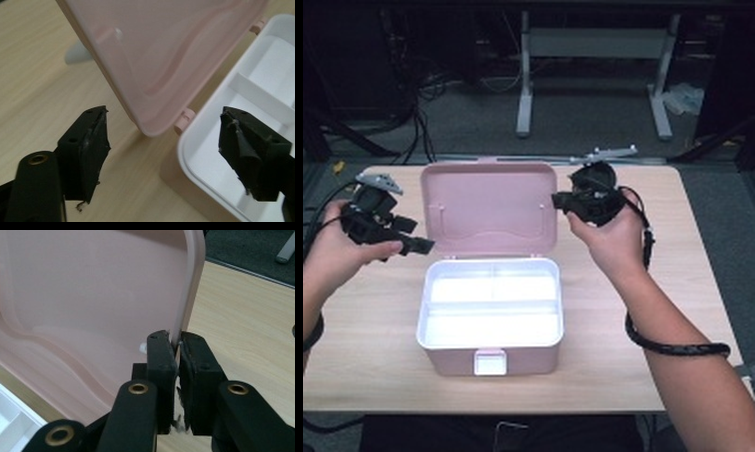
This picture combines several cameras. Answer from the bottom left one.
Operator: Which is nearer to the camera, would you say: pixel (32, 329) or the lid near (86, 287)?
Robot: the lid near (86, 287)
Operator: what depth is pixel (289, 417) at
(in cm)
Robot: around 28.5 cm
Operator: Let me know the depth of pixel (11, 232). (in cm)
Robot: around 20.2 cm
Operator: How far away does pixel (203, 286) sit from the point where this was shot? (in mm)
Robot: around 430 mm
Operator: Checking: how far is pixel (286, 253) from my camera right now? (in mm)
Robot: around 1391 mm
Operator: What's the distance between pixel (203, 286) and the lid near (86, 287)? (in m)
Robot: around 0.296 m
